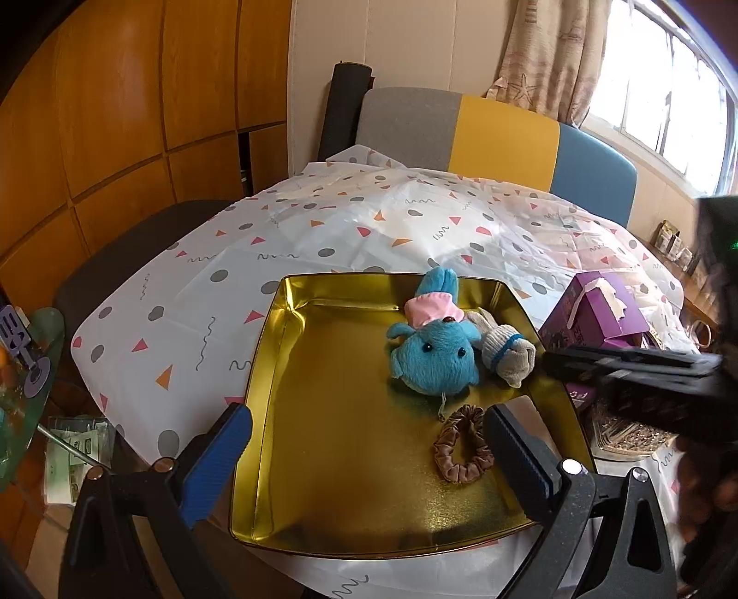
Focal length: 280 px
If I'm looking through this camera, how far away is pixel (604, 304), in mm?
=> 198 mm.
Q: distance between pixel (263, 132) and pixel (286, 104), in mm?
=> 265 mm.
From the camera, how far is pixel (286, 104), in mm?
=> 1126 mm.
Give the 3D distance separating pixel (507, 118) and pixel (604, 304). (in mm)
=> 918 mm.
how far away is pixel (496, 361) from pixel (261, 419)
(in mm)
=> 233 mm.
